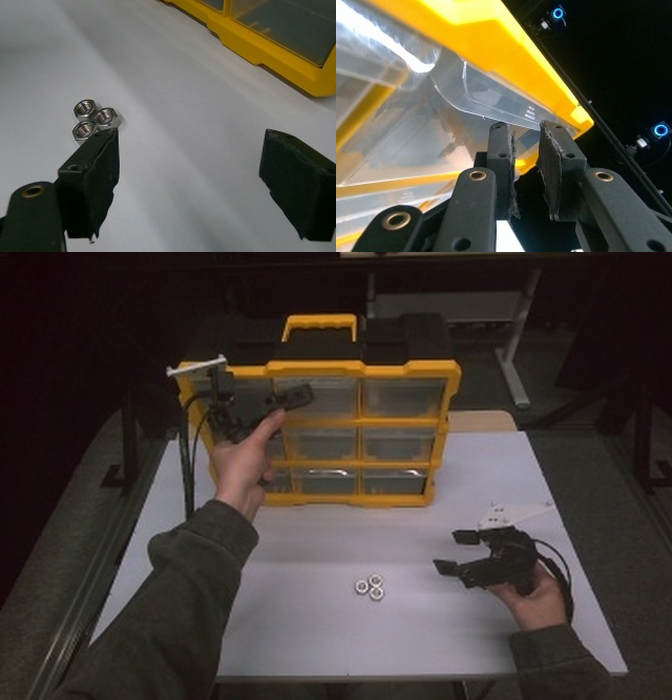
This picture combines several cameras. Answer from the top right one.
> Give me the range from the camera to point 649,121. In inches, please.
Point 649,121 sits about 45.2 in away.
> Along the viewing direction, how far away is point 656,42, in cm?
That's 112.6 cm.
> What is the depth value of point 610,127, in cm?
Roughly 121.9 cm.
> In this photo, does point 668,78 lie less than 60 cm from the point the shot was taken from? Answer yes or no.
no
